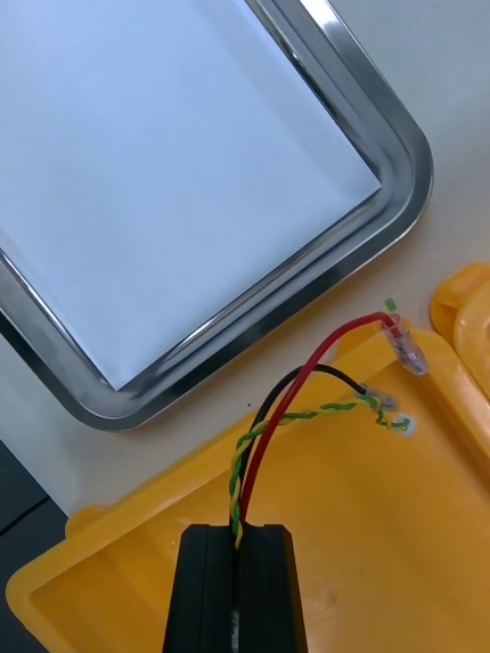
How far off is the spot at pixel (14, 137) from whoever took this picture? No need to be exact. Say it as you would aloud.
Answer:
twenty-seven centimetres
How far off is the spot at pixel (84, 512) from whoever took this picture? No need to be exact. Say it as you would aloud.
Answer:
thirty-three centimetres
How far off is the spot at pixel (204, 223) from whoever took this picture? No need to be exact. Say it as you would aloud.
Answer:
twenty-seven centimetres
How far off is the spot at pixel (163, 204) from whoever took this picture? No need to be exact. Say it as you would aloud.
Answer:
twenty-seven centimetres
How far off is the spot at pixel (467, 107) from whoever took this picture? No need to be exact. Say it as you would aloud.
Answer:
twenty-four centimetres
